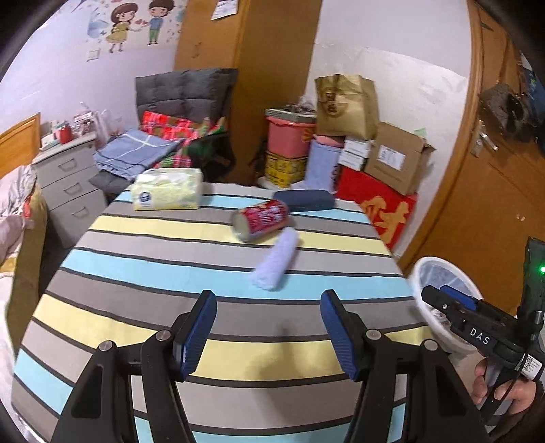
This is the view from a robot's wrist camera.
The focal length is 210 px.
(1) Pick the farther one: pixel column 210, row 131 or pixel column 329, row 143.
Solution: pixel column 329, row 143
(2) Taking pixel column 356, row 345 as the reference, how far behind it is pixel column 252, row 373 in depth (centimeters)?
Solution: 10.4
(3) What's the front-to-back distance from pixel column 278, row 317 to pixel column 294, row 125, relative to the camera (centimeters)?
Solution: 67.3
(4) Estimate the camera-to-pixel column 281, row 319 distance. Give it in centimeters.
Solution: 22.8
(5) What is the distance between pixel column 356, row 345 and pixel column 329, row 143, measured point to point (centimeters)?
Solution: 102.8
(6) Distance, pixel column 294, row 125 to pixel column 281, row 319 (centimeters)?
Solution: 93.4
